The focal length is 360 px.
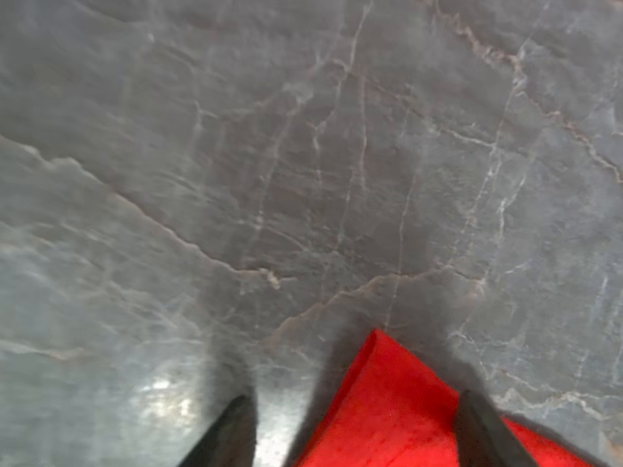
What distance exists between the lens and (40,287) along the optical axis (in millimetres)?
94

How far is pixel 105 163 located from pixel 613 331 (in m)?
0.15

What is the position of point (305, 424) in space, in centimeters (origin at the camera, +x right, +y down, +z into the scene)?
(-0.1, 4.9, 10.4)

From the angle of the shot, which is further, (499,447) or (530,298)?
(530,298)

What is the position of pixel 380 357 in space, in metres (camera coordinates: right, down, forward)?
(0.020, 0.032, 0.100)

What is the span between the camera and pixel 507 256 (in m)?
0.10

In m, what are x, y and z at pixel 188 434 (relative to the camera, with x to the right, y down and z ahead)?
(-0.031, 0.049, 0.103)

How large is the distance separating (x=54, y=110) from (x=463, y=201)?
3.93 inches

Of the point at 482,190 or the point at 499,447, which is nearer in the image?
the point at 499,447

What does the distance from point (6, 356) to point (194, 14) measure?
8.7cm

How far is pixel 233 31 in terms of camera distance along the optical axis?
0.08m

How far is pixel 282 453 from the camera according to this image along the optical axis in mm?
105

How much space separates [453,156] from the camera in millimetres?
91

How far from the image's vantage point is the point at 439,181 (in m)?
0.09

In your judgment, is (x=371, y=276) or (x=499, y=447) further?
(x=371, y=276)

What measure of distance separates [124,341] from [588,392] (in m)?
0.14

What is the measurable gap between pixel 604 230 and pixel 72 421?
0.500 feet

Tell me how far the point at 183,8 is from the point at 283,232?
2.08 inches

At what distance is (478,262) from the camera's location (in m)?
0.10

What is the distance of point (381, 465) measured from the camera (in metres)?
0.11

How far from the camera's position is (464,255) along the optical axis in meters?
0.10
